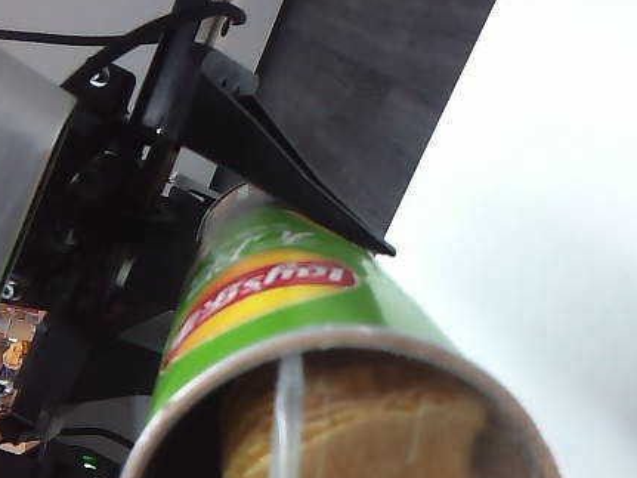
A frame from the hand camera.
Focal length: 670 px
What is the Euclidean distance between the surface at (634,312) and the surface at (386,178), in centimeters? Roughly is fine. About 164 centimeters.
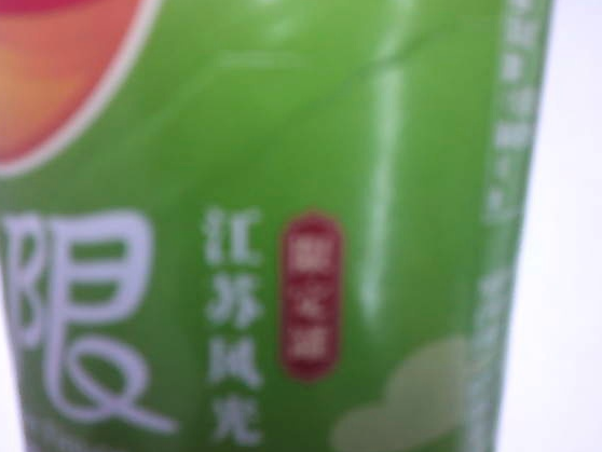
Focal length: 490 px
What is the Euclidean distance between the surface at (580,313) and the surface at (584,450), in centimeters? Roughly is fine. About 8 centimeters.
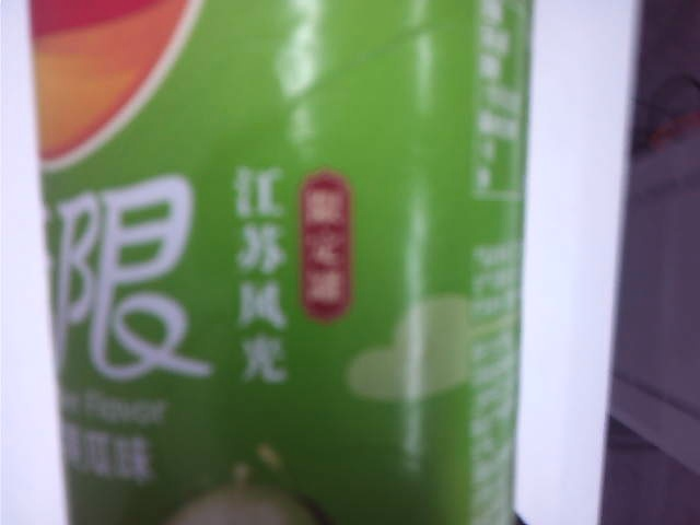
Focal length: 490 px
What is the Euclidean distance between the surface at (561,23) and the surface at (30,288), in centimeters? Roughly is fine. About 33 centimeters.
